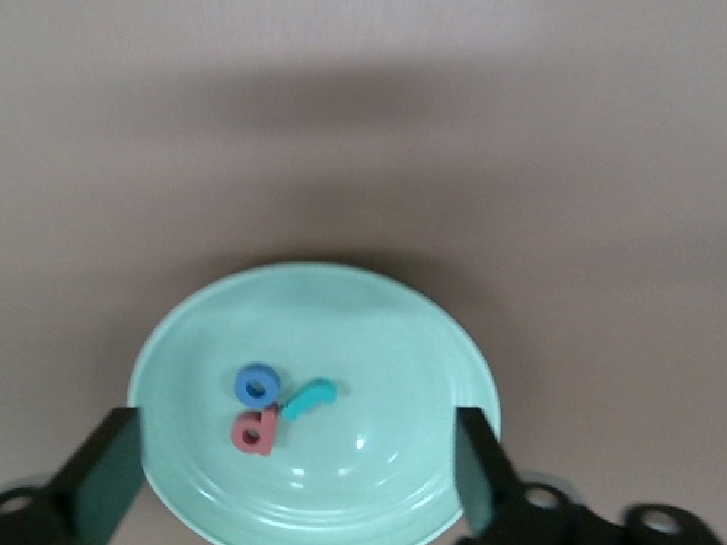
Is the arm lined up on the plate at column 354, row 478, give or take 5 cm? Nope
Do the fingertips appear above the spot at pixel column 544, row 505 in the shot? Yep.
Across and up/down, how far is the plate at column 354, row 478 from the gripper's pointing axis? Right: 22 mm, down: 113 mm.
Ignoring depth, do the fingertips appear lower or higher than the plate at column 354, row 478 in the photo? Higher.
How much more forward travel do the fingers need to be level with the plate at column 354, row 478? Roughly 161 mm.
